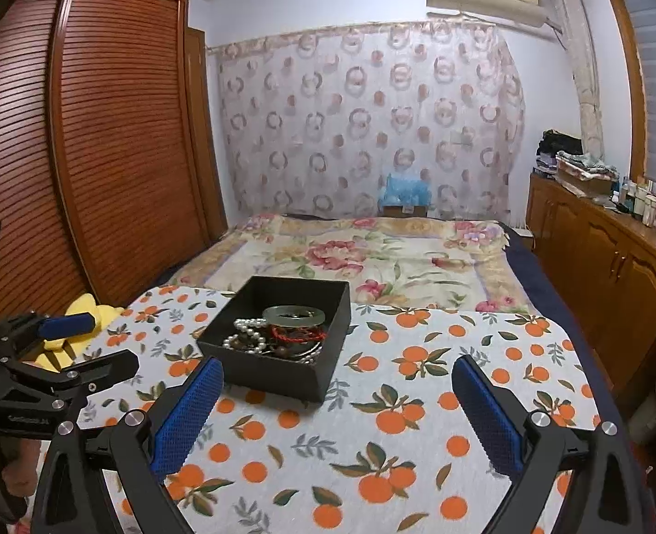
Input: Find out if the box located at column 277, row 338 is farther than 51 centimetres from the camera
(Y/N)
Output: N.
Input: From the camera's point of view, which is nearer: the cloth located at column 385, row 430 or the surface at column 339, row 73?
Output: The cloth located at column 385, row 430.
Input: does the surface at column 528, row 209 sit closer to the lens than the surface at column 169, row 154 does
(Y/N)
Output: N.
